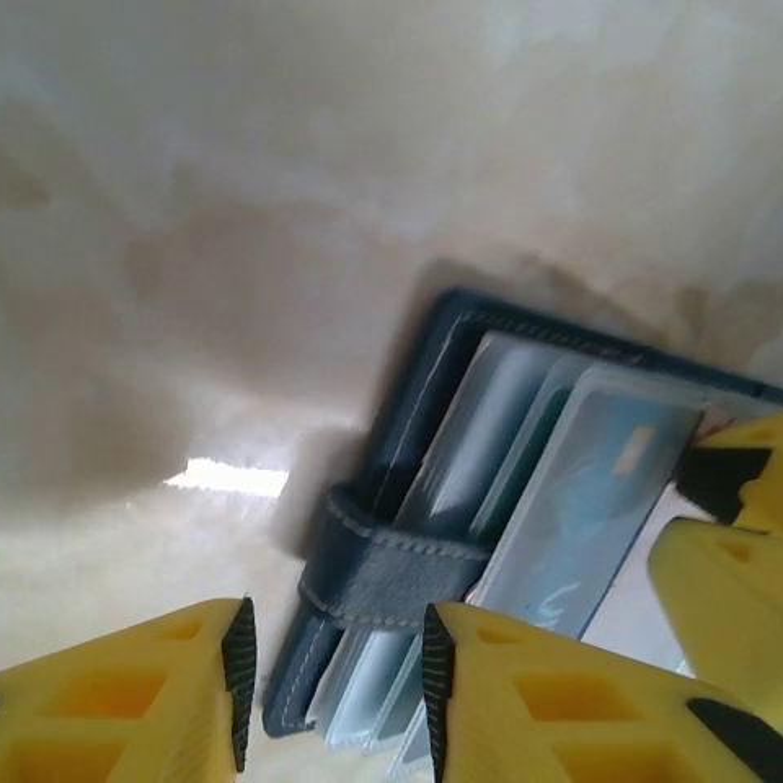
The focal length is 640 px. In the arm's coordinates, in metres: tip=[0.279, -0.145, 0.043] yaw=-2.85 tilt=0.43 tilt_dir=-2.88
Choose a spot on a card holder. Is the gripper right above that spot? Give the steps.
Card holder: at (372, 575)
Spot straight below the gripper: (272, 514)
Gap right in the picture ≈ 0.013 m
Gap up in the picture ≈ -0.006 m
Picture right, in the arm's axes = (cos(yaw), sin(yaw)) = (cos(-2.85), sin(-2.85)) = (-0.958, -0.287)
Picture up, in the arm's axes = (-sin(yaw), cos(yaw)) = (0.287, -0.958)
Move = gap right × picture right + gap up × picture up = 0.013 × (-0.958, -0.287) + (-0.006) × (0.287, -0.958) = (-0.014, 0.002) m
Goal = tip + move = (0.279, -0.145) + (-0.014, 0.002) = (0.265, -0.143) m
Length of the move = √((-0.014)² + 0.002²) = 0.014 m
Lined up (within 0.02 m)? 0.014 < 0.02, so yes
